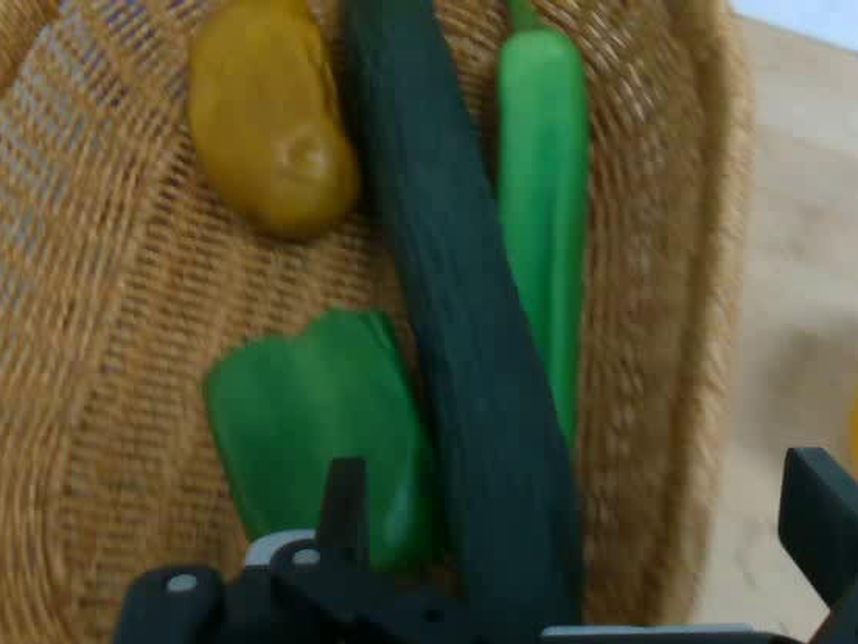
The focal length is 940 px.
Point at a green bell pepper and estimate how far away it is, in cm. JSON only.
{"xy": [319, 428], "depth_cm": 28.0}
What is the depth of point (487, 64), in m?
0.36
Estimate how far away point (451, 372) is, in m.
0.27
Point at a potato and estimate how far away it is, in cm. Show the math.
Position in the image: (268, 117)
Edge pixels: (192, 139), (338, 102)
Apparent span = √((338 - 192)² + (139 - 102)²) = 151 px
Actual span ≈ 5.3 cm
Depth = focal length · actual span / apparent span = 940 · 5.3 / 151 = 33.0 cm
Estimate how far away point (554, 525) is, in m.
0.25
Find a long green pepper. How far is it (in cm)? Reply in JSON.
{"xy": [544, 204], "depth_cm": 31.6}
